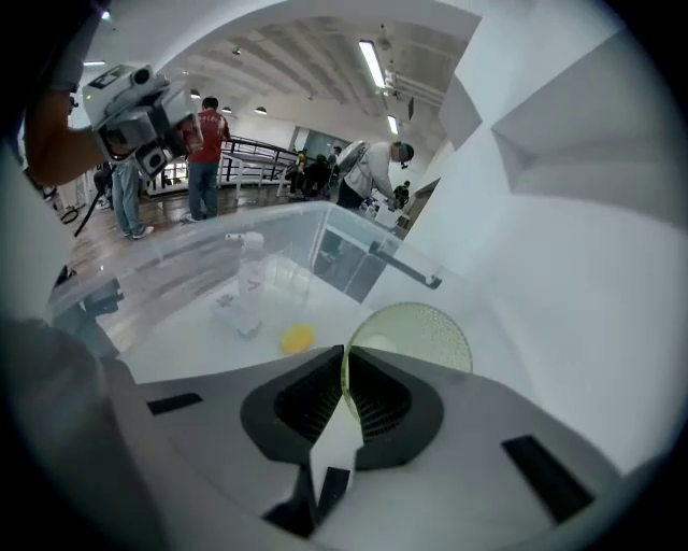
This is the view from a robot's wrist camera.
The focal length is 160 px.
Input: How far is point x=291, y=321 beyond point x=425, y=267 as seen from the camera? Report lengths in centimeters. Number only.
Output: 7.2
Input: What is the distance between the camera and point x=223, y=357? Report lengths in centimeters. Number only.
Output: 26.0
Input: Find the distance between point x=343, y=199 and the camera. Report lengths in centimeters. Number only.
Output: 171.4
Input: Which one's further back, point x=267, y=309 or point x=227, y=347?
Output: point x=267, y=309
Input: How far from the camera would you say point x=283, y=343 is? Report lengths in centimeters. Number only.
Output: 33.7
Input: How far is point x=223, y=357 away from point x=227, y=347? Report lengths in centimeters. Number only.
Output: 2.5
